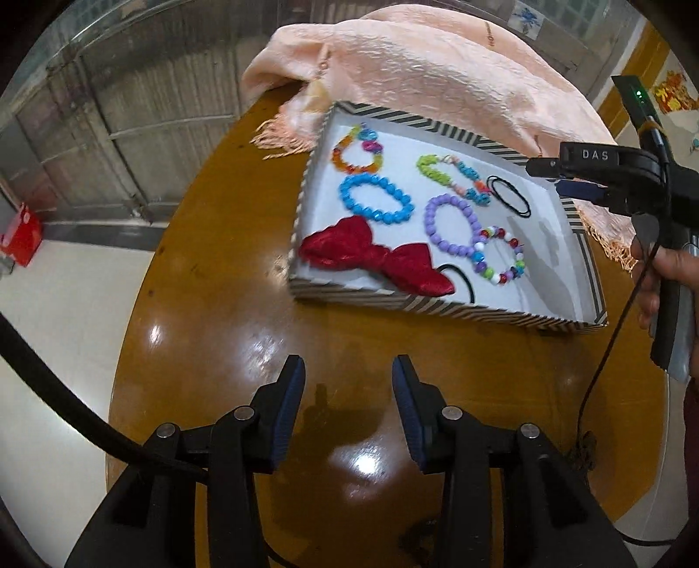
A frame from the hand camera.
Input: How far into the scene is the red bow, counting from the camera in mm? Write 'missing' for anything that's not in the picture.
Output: around 190 millimetres
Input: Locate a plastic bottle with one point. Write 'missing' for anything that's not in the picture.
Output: missing
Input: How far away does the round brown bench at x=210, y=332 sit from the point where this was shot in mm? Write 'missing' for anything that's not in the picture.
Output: around 177 millimetres
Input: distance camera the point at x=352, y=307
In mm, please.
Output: around 200 millimetres
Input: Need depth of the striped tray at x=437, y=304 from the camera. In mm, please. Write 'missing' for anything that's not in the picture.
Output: around 175 millimetres
